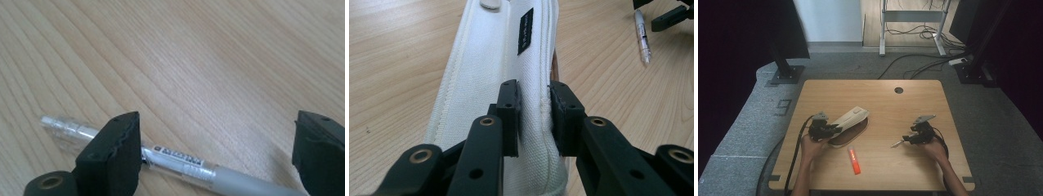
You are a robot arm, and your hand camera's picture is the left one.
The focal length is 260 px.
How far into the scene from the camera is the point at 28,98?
0.16 metres

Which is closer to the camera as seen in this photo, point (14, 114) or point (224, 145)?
point (224, 145)

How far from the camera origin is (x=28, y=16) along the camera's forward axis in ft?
0.63

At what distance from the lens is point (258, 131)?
12.2 centimetres

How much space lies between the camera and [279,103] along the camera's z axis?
0.13 meters

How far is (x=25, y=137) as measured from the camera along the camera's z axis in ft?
0.47

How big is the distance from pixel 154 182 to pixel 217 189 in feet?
0.10

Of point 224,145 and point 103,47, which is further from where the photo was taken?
point 103,47

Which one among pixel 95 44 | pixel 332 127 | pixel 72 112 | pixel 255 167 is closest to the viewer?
pixel 332 127

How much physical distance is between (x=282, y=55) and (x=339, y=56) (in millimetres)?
31

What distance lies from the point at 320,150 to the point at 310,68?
0.237 feet

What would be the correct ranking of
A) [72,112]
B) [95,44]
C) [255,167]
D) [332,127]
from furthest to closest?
1. [95,44]
2. [72,112]
3. [255,167]
4. [332,127]

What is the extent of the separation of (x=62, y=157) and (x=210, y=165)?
0.08m

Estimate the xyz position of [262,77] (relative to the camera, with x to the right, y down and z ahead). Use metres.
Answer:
(0.049, -0.012, 0.136)

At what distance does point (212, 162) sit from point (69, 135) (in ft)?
0.24

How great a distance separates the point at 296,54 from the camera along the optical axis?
0.14m

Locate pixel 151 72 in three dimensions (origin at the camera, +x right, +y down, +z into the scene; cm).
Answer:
(-1.1, -1.5, 15.0)

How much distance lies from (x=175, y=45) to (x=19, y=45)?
105mm

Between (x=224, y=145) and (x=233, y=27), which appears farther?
(x=233, y=27)

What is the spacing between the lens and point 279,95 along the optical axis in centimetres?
12.9

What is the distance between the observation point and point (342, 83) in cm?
12.6

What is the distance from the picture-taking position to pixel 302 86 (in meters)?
0.13

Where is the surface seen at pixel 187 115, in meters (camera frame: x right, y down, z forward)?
(0.008, 0.009, 0.133)
